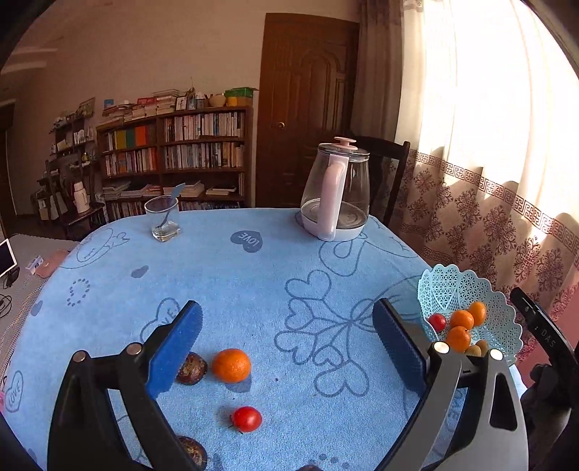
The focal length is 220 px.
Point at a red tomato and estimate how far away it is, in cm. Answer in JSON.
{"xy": [246, 417], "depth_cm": 14.7}
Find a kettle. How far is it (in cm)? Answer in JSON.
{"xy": [346, 183], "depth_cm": 42.6}
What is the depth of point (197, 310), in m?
0.104
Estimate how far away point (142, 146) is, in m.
1.617
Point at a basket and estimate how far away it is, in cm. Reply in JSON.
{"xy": [447, 290], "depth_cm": 30.6}
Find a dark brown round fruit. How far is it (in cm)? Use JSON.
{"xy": [194, 368], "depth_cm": 18.6}
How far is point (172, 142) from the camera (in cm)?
162.9
